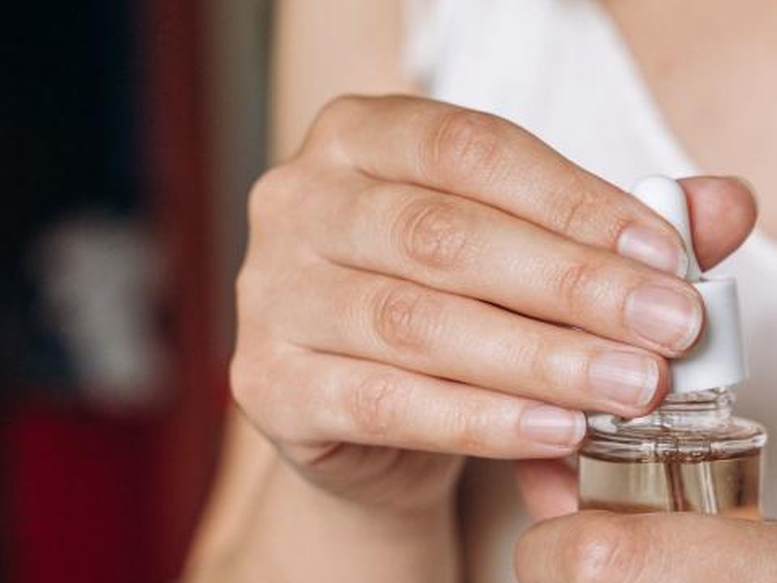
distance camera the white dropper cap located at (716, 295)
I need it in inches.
16.0in

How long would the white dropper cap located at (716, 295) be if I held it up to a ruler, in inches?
1.5in

